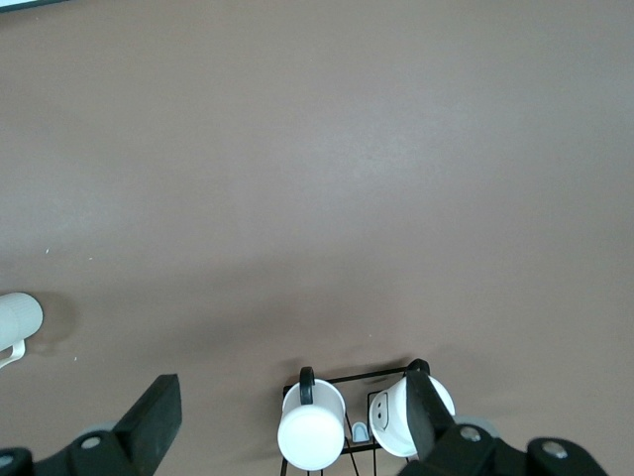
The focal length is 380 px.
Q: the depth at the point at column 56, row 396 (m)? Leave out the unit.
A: 0.649
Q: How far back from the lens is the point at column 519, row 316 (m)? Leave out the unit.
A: 0.625
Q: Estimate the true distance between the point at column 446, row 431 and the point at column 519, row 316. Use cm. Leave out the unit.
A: 59.8
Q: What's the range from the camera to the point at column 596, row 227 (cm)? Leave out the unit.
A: 60.8
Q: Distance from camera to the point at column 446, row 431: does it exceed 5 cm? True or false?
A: True
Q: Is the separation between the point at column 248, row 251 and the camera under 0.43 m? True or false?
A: False
